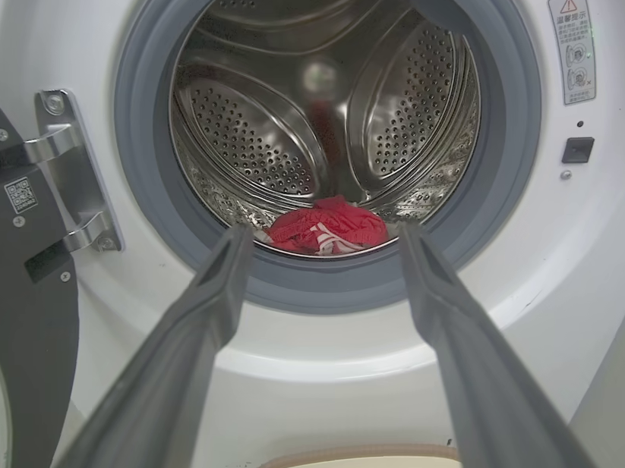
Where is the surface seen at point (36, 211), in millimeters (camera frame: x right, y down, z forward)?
(-194, -16, 269)

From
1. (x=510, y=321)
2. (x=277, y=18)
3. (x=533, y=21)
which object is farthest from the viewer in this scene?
(x=277, y=18)

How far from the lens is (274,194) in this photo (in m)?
0.758

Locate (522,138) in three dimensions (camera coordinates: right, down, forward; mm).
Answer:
(169, -77, 289)

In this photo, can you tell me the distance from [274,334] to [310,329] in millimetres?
39

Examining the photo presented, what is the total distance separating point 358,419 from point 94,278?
1.093 ft

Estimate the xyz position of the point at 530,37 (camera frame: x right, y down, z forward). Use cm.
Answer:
(15.8, -14.3, 25.3)

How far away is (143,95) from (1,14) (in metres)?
0.096

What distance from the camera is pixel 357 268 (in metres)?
0.425

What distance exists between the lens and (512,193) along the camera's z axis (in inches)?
12.51

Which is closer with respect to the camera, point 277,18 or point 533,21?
point 533,21

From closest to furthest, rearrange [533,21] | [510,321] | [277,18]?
[533,21] < [510,321] < [277,18]

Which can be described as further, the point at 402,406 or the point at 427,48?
the point at 427,48

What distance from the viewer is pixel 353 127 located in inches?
26.41

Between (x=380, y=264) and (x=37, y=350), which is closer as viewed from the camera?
(x=37, y=350)

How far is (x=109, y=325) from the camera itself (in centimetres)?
37.9

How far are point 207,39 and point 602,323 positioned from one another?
666 mm

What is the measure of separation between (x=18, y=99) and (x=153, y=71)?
0.333 feet

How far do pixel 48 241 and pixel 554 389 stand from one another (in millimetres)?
539

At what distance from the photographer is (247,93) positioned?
643 millimetres

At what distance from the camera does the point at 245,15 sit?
1.872 feet

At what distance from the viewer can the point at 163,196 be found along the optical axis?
32.7 centimetres

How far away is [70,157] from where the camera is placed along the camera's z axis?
11.92 inches
